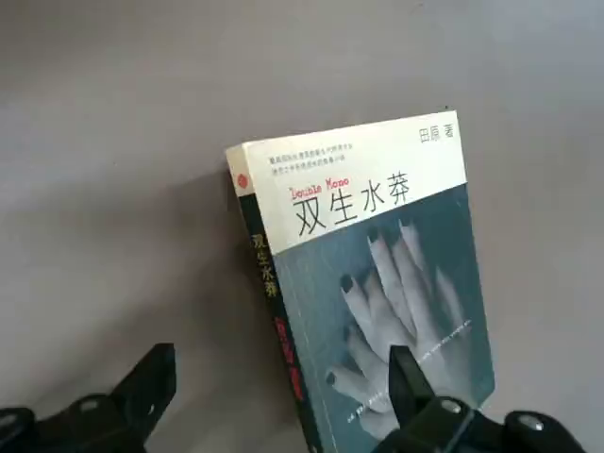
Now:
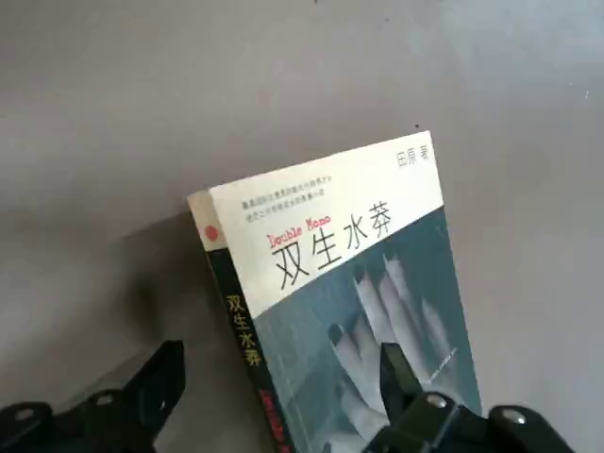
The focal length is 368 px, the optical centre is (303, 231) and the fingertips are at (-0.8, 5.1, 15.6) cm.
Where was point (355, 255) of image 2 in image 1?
[370, 217]
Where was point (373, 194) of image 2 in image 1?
[392, 165]
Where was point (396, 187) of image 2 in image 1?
[417, 160]
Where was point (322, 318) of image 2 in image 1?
[335, 267]
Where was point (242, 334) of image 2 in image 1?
[263, 268]
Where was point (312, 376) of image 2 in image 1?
[322, 314]
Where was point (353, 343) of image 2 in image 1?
[363, 294]
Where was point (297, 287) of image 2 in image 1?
[314, 236]
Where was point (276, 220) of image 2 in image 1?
[298, 176]
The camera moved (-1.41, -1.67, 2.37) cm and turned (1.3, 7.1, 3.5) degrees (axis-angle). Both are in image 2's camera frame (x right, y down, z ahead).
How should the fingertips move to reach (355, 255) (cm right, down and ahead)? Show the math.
In image 1: (370, 217)
Lens distortion: small
With the camera's turn undone = (370, 217) rotated by (-1.3, -7.1, -3.5) degrees = (323, 223)
Shift in x = 323 - 355 = -32 px
Pixels from centre = 323 - 303 = 20 px
Depth = (focal length * move right - pixels from centre * move ahead) / shift = (368 * (-1.41) - 20 * 2.37) / (-32) = (-518.88 - 47.4) / (-32) = -566.28 / (-32) = 17.7 cm
Right of the camera = (x - centre x) * depth / focal length = (355 - 303) * 17.7 / 368 = 2.5 cm
Down from the camera = (y - centre y) * depth / focal length = (255 - 231) * 17.7 / 368 = 1.2 cm
From the fingertips = (right, down, depth) - fingertips = (2.5, 1.2, 17.7) - (-0.8, 5.1, 15.6) = (3.3, -3.9, 2.1) cm
Between the fingers? no
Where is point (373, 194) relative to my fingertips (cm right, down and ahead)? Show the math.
In image 1: (392, 165)
Lens distortion: small
With the camera's turn undone = (392, 165) rotated by (-1.3, -7.1, -3.5) degrees = (341, 171)
Shift in x = 341 - 373 = -32 px
Pixels from centre = 341 - 303 = 38 px
Depth = (focal length * move right - pixels from centre * move ahead) / shift = (368 * (-1.41) - 38 * 2.37) / (-32) = (-518.88 - 90.06) / (-32) = -608.94 / (-32) = 19.0 cm
Right of the camera = (x - centre x) * depth / focal length = (373 - 303) * 19.0 / 368 = 3.6 cm
Down from the camera = (y - centre y) * depth / focal length = (194 - 231) * 19.0 / 368 = -1.9 cm
From the fingertips = (right, down, depth) - fingertips = (3.6, -1.9, 19.0) - (-0.8, 5.1, 15.6) = (4.4, -7.0, 3.4) cm
Between the fingers? no
